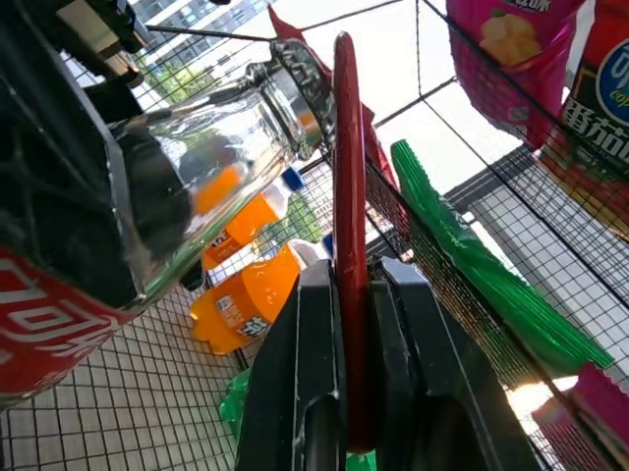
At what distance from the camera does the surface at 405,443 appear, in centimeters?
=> Maybe 6.1 centimeters.
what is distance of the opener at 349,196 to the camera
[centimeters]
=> 8.0 centimeters, roughly.
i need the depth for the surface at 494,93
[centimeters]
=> Around 34.0 centimeters.
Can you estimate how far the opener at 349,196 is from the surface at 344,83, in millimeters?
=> Best guess: 27 millimeters.
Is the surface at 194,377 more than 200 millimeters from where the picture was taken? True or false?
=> true
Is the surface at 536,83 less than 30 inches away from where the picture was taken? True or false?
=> true
